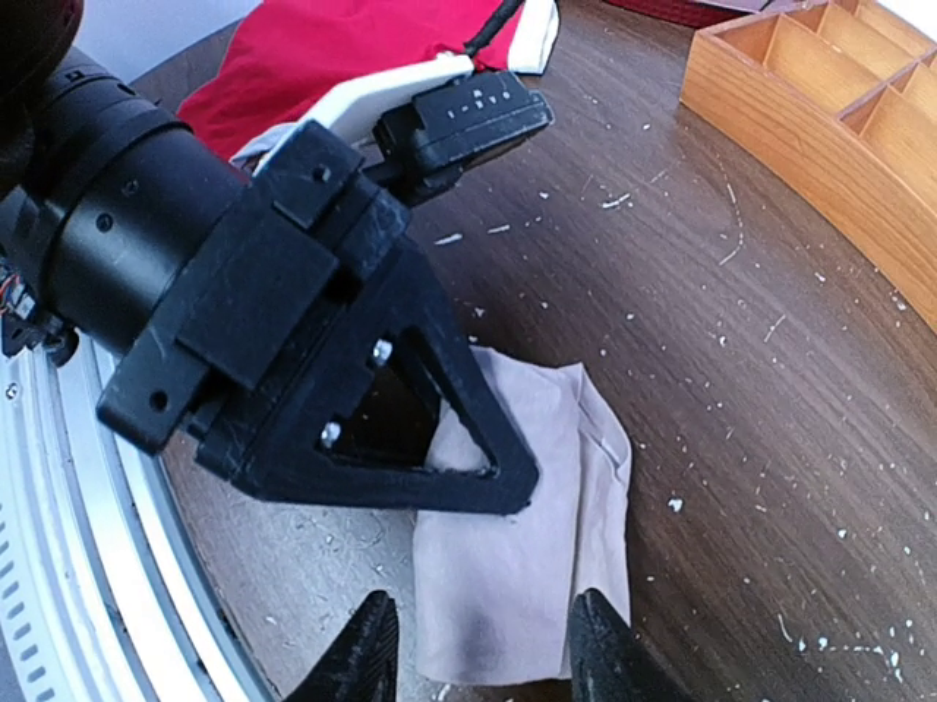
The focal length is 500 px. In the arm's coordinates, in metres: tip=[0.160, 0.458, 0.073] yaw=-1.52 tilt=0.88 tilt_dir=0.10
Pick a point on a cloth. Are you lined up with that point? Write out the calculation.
Cloth: at (499, 578)
Where the gripper would land, going straight down: (493, 606)
Offset right in the picture: about 0.001 m
Offset up in the picture: about 0.008 m
Picture right, in the arm's axes = (cos(yaw), sin(yaw)) = (cos(-1.52), sin(-1.52)) = (0.051, -0.999)
Picture up, in the arm's axes = (-sin(yaw), cos(yaw)) = (0.999, 0.051)
Move = offset right * picture right + offset up * picture up = 0.001 * (0.051, -0.999) + 0.008 * (0.999, 0.051) = (0.008, -0.001) m
Goal = tip + move = (0.160, 0.458) + (0.008, -0.001) = (0.168, 0.457) m
Length of the move = sqrt(0.008^2 + (-0.001)^2) = 0.008 m
Lined up (within 0.02 m)? 0.008 < 0.02, so yes
